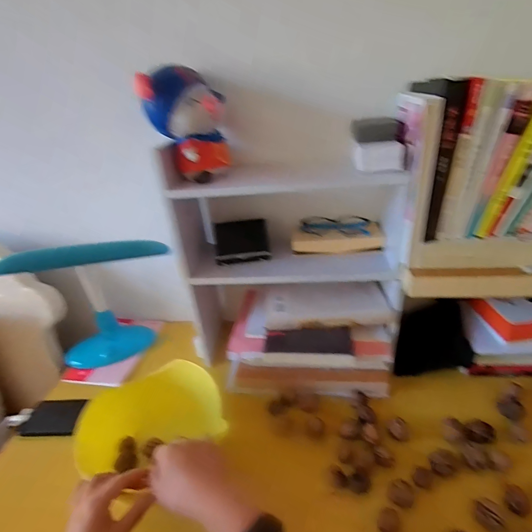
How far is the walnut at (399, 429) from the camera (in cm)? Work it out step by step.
Edges: (398, 416), (398, 441)
Actual size ≈ 4.0 cm
Apparent size = 441 - 416 = 25 px
Focal length ≈ 330 px
Distance from the camera = focal length · actual size / apparent size = 330 · 4.0 / 25 = 52.8 cm
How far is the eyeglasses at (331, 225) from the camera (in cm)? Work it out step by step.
Edges: (299, 226), (369, 226)
Actual size ≈ 13.6 cm
Apparent size = 369 - 299 = 70 px
Distance from the camera = focal length · actual size / apparent size = 330 · 13.6 / 70 = 64.1 cm
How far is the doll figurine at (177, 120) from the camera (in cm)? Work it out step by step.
Edges: (160, 66), (223, 171)
Actual size ≈ 19.6 cm
Apparent size = √((223 - 160)² + (171 - 66)²) = 122 px
Distance from the camera = focal length · actual size / apparent size = 330 · 19.6 / 122 = 53.0 cm
